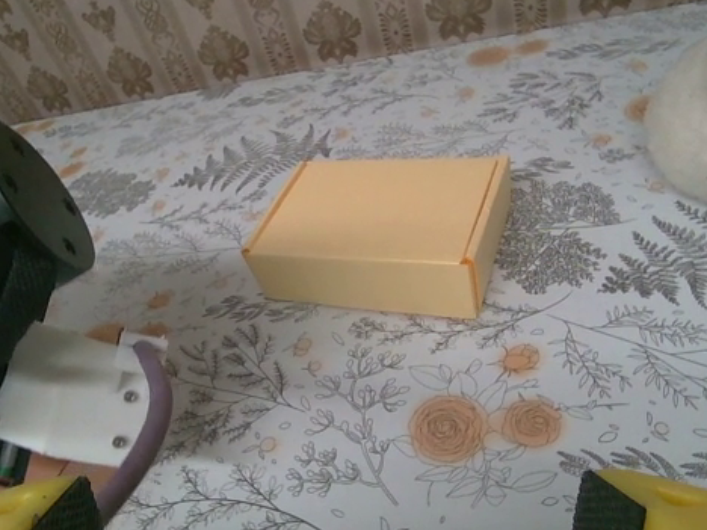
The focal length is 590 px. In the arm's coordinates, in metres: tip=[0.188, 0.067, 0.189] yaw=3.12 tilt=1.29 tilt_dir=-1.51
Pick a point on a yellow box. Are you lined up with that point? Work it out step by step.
Yellow box: at (358, 234)
Where the gripper would land, going straight down: below the picture
Error right in the picture ≈ -0.021 m
Error up in the picture ≈ 0.242 m
Picture right, in the arm's axes = (cos(yaw), sin(yaw)) = (cos(3.12), sin(3.12)) = (-1.000, 0.022)
Picture up, in the arm's axes = (-sin(yaw), cos(yaw)) = (-0.022, -1.000)
Move = error right × picture right + error up × picture up = -0.021 × (-1.000, 0.022) + 0.242 × (-0.022, -1.000) = (0.016, -0.242) m
New position = tip + move = (0.188, 0.067) + (0.016, -0.242) = (0.204, -0.175) m
Length of the move = √(0.016² + (-0.242)²) = 0.243 m
Lined up (within 0.02 m)? 0.243 ≥ 0.02, so no
